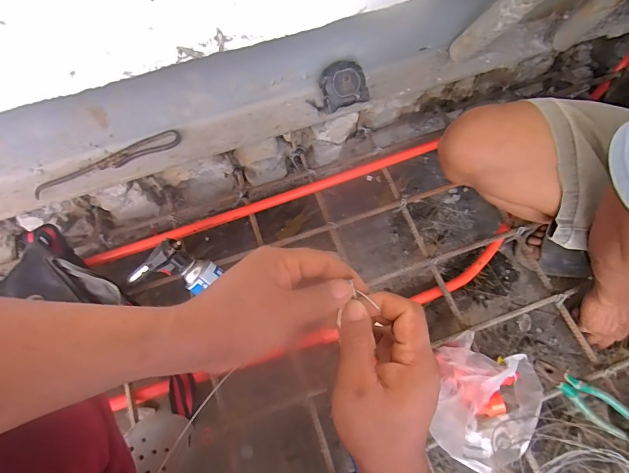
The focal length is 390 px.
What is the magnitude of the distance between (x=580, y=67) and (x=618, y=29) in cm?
16.6

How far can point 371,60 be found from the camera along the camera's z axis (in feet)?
2.466

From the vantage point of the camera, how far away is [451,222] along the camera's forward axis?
898mm

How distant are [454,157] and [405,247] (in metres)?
0.290

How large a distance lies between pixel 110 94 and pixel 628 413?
1.029 metres

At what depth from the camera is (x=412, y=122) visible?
37.89 inches

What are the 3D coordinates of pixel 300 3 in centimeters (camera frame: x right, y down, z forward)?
(-1.7, -28.5, 47.3)

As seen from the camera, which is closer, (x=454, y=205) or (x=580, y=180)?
(x=580, y=180)

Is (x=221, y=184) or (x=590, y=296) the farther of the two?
(x=221, y=184)

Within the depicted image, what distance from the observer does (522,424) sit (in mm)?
642

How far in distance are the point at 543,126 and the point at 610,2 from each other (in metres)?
0.360

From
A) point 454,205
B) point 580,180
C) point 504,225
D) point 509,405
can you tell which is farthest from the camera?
point 454,205

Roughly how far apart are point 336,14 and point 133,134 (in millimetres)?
434

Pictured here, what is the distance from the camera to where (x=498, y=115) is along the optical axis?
1.819 ft

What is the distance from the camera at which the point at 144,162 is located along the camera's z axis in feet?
2.355

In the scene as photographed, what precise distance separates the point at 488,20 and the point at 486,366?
1.989 feet

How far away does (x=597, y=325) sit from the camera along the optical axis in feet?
2.282

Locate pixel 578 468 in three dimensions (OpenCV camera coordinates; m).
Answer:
(0.475, 0.417, 0.694)

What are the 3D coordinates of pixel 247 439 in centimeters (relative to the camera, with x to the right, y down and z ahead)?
(-12.6, 38.1, 72.6)

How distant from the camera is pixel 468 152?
59.2 centimetres

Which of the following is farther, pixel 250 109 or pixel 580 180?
pixel 250 109

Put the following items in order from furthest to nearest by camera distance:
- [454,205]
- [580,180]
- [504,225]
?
[454,205], [504,225], [580,180]

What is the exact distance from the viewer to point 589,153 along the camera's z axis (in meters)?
0.528
